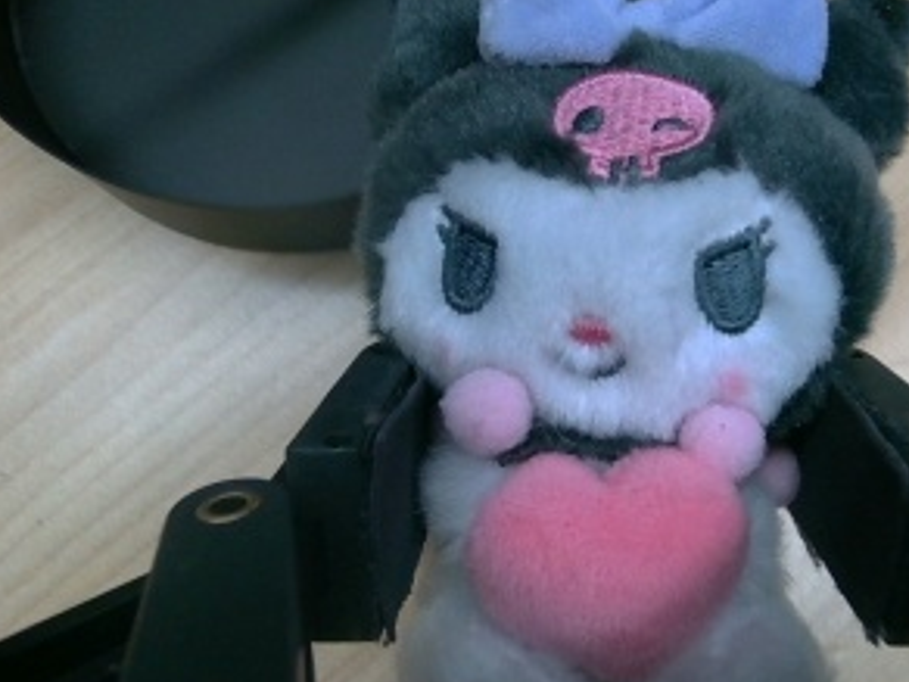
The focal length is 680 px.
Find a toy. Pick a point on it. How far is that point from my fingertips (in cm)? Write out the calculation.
Where the fingertips would meet: pixel (602, 388), depth ≈ 11.4 cm
Toy: pixel (624, 235), depth ≈ 6.6 cm
Ahead = object depth - fingertip depth = 6.6 - 11.4 = -4.8 cm
Right of the fingertips ≈ -0.2 cm
Down from the fingertips ≈ -1.8 cm
Distance = √(ahead² + right² + down²) = √((-4.8)² + (-0.2)² + (-1.8)²) = 5.1 cm
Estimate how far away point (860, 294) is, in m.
0.071
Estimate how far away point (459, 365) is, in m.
0.073
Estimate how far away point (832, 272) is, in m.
0.068
